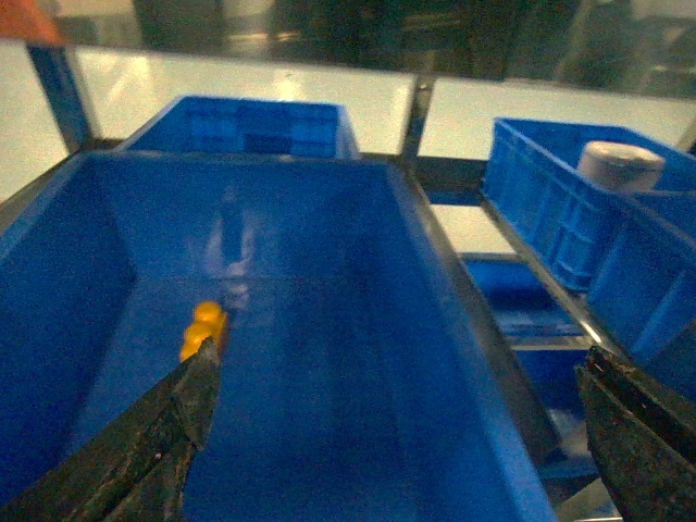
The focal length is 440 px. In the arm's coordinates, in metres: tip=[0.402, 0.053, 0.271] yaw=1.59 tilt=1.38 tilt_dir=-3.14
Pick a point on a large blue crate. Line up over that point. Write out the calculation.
Large blue crate: at (479, 413)
Spot straight below the gripper: below the image
Gap right in the image ≈ 0.072 m
Gap up in the image ≈ 0.077 m
Image right, in the arm's axes = (cos(yaw), sin(yaw)) = (cos(1.59), sin(1.59)) = (-0.019, 1.000)
Image up, in the arm's axes = (-sin(yaw), cos(yaw)) = (-1.000, -0.019)
Move = gap right × image right + gap up × image up = 0.072 × (-0.019, 1.000) + 0.077 × (-1.000, -0.019) = (-0.078, 0.071) m
Goal = tip + move = (0.402, 0.053) + (-0.078, 0.071) = (0.324, 0.124) m
Length of the move = √((-0.078)² + 0.071²) = 0.105 m
Lined up already (within 0.02 m)? 0.105 ≥ 0.02, so no
